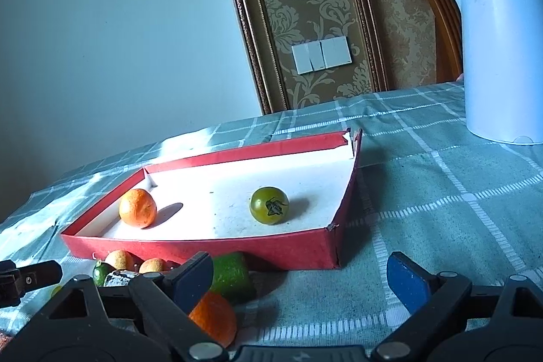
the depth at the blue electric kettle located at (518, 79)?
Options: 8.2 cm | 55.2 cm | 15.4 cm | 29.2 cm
29.2 cm
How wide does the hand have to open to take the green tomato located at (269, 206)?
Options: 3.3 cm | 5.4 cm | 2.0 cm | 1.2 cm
3.3 cm
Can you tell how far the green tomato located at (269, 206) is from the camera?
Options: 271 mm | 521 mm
271 mm
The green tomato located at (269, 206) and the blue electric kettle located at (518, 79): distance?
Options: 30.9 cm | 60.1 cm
30.9 cm
